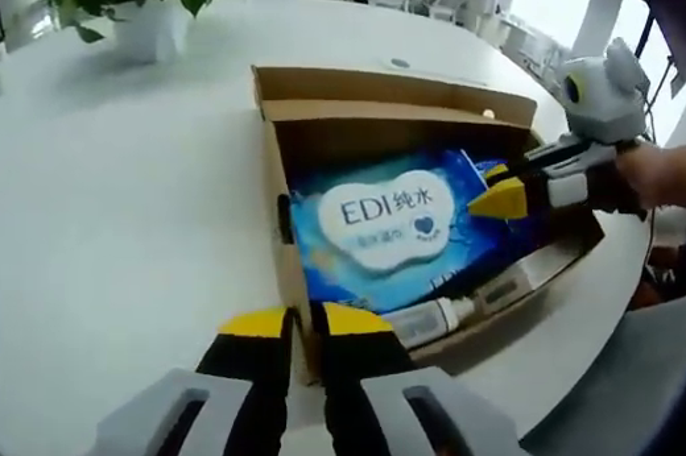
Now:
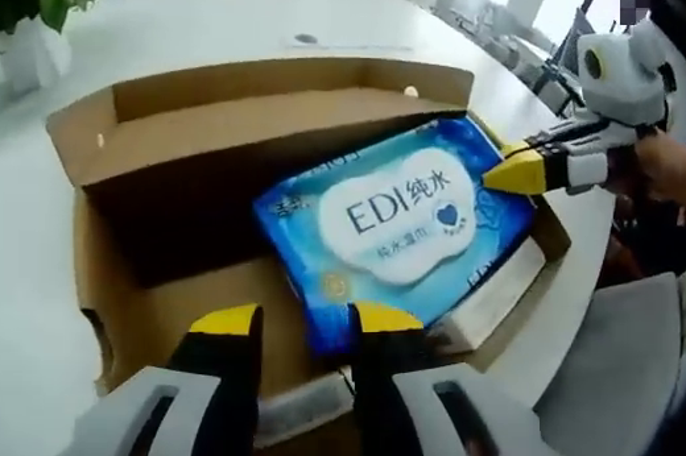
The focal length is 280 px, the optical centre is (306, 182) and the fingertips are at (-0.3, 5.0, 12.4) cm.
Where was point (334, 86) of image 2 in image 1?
[423, 103]
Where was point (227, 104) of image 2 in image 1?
[338, 102]
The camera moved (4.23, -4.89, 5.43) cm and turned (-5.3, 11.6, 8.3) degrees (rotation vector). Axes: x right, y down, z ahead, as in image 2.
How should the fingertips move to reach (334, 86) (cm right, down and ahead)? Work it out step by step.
In image 1: (423, 103)
Lens distortion: too large to triangulate
Depth ≈ 32.0 cm
Right of the camera ≈ 3.3 cm
Down from the camera ≈ -11.5 cm
Offset = (right, down, depth) - fingertips = (3.3, -11.5, 32.0) - (-0.3, 5.0, 12.4) = (3.6, -16.5, 19.6) cm
Would the fingertips close on that exact spot? no
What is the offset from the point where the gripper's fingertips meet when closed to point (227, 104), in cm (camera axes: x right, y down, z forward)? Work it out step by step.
In image 1: (338, 102)
Lens distortion: too large to triangulate
Depth ≈ 25.0 cm
Right of the camera ≈ -7.5 cm
Down from the camera ≈ -7.4 cm
Offset = (right, down, depth) - fingertips = (-7.5, -7.4, 25.0) - (-0.3, 5.0, 12.4) = (-7.2, -12.4, 12.6) cm
Would the fingertips close on that exact spot? no
